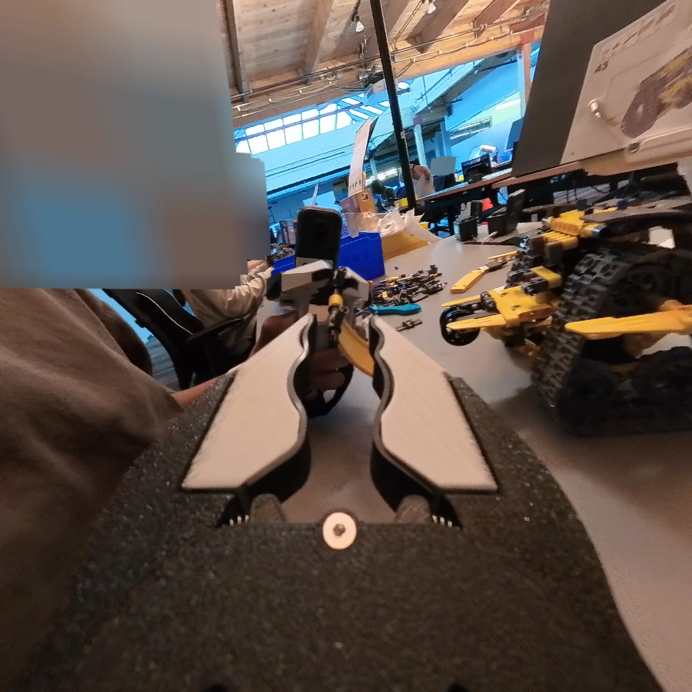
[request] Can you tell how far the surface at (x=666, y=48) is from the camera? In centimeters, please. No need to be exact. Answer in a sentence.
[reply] The photo places the surface at (x=666, y=48) at a depth of 29 centimeters.
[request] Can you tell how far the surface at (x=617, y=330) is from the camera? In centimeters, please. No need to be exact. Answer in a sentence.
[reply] The photo places the surface at (x=617, y=330) at a depth of 13 centimeters.
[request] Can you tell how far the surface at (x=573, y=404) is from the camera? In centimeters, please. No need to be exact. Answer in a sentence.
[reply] The photo places the surface at (x=573, y=404) at a depth of 19 centimeters.
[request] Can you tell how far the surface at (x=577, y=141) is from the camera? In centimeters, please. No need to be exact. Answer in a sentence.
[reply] The photo places the surface at (x=577, y=141) at a depth of 36 centimeters.
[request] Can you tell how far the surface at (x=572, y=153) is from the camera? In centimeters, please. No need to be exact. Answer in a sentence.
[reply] The photo places the surface at (x=572, y=153) at a depth of 37 centimeters.
